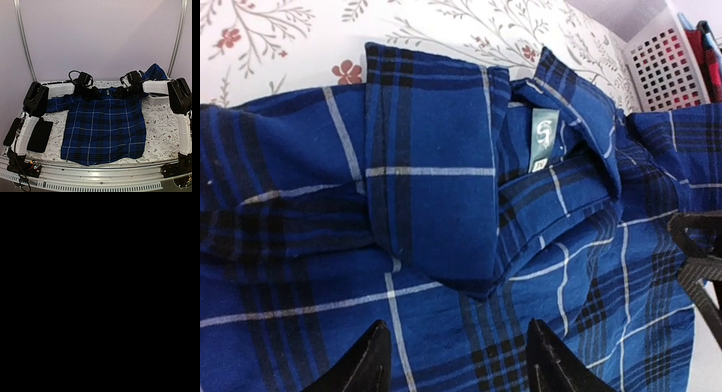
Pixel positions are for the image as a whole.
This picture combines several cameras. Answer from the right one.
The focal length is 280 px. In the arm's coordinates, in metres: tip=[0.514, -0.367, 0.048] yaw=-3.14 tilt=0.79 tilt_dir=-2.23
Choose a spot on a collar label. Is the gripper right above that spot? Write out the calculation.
Collar label: at (544, 139)
Spot straight below the gripper: (416, 309)
Error right in the picture ~ 0.063 m
Error up in the picture ~ 0.089 m
Picture right, in the arm's axes = (cos(yaw), sin(yaw)) = (cos(-3.14), sin(-3.14)) = (-1.000, -0.002)
Picture up, in the arm's axes = (-sin(yaw), cos(yaw)) = (0.002, -1.000)
Move = error right * picture right + error up * picture up = 0.063 * (-1.000, -0.002) + 0.089 * (0.002, -1.000) = (-0.063, -0.089) m
Goal = tip + move = (0.514, -0.367) + (-0.063, -0.089) = (0.451, -0.456) m
Distance to move = sqrt((-0.063)**2 + (-0.089)**2) = 0.109 m
Lined up (within 0.02 m)? 0.109 >= 0.02, so no
